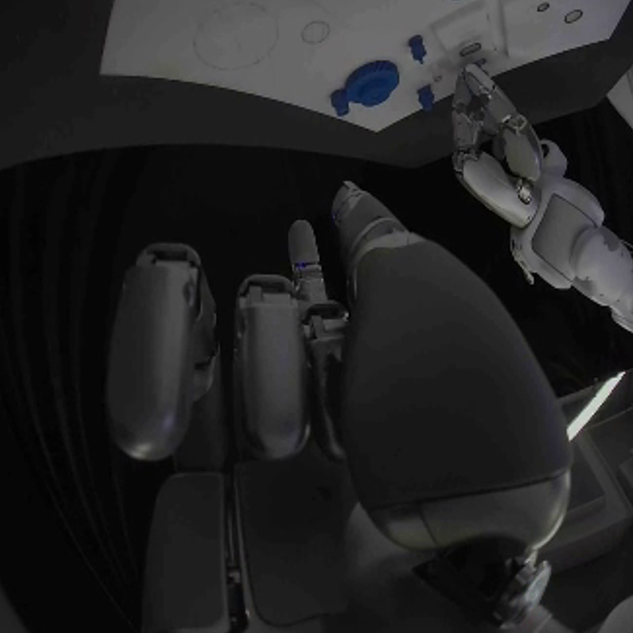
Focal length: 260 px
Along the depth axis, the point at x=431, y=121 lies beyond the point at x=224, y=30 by 26.5cm.
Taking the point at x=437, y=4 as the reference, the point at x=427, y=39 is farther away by 4.5cm.
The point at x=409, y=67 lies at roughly 22.8cm from the camera.
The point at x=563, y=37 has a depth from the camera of 13.6cm.
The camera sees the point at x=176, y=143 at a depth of 27.5cm.
